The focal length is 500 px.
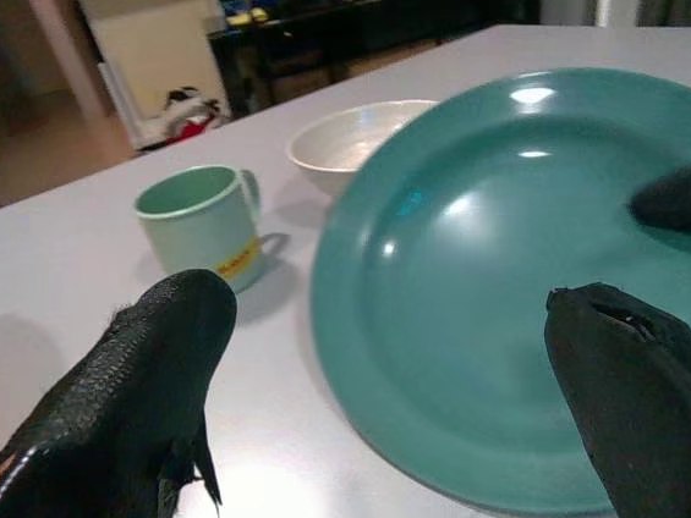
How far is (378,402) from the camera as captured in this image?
0.235 metres

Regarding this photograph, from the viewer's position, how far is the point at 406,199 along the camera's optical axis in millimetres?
286

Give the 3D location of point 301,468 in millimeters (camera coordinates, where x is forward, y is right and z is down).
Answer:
(233, -21, 99)

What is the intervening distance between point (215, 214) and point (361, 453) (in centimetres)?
18.2

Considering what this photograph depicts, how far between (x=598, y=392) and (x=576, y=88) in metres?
0.220

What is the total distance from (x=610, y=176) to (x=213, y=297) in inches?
8.88

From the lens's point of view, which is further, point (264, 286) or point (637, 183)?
point (264, 286)

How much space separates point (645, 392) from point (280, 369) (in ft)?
0.751

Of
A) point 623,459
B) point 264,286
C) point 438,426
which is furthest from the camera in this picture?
point 264,286

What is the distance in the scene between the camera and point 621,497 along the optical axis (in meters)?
0.077

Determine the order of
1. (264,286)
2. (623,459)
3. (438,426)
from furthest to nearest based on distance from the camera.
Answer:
1. (264,286)
2. (438,426)
3. (623,459)

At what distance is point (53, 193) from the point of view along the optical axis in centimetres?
64.5

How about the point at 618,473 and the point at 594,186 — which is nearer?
the point at 618,473

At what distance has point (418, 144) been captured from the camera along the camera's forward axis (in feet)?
0.944

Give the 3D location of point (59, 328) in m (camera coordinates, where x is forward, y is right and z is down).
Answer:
(0.376, -0.217, 0.053)

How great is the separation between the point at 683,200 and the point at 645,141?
3.9 cm

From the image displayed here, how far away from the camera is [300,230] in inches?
16.99

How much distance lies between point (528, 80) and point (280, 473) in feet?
0.787

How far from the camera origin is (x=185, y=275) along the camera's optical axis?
90 mm

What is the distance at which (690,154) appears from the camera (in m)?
0.223

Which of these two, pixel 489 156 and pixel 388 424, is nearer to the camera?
pixel 388 424

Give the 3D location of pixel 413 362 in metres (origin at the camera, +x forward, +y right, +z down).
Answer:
(0.241, 0.033, 0.050)

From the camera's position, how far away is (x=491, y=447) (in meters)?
0.209
